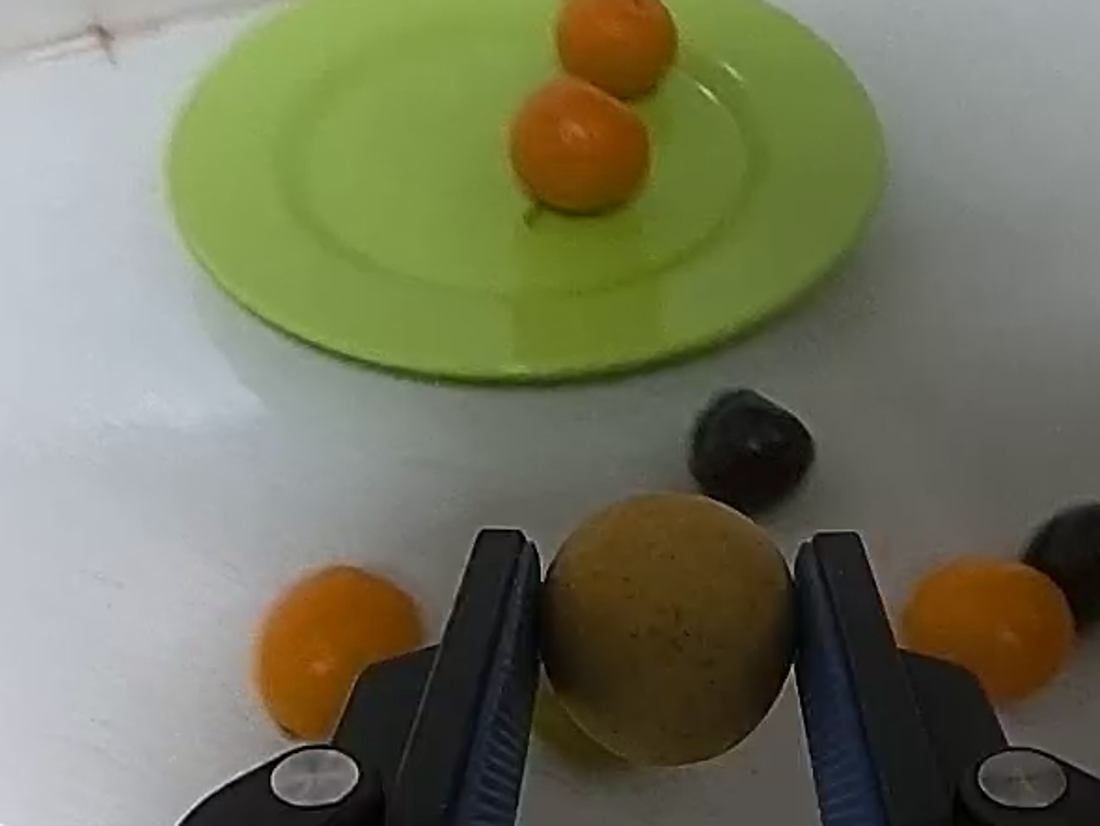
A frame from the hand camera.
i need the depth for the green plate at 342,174 13.5 inches
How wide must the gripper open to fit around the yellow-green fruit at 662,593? 1.0 inches
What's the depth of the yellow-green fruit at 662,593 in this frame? 4.3 inches
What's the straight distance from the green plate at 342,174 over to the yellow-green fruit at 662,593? 10.2 inches
